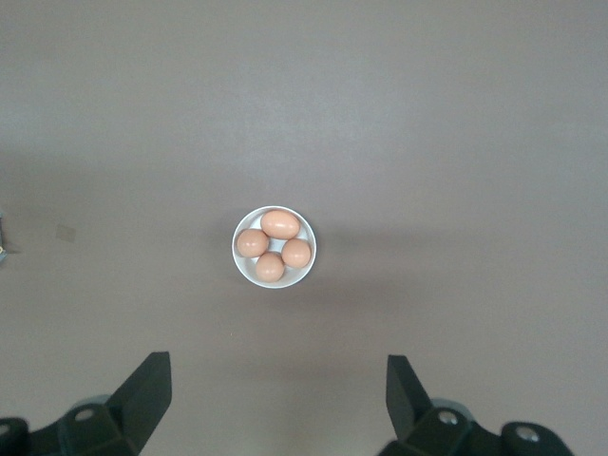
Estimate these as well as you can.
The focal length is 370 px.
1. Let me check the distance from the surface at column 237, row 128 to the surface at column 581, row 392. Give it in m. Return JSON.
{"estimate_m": 0.691}
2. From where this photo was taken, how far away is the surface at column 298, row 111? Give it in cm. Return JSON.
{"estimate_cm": 53.7}
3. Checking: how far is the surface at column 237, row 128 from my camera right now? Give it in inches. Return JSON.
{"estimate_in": 21.3}
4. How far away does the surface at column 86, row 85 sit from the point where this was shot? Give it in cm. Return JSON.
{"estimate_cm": 53.7}
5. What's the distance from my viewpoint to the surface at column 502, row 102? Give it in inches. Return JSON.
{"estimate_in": 20.8}
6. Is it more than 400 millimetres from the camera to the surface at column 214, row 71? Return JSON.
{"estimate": true}
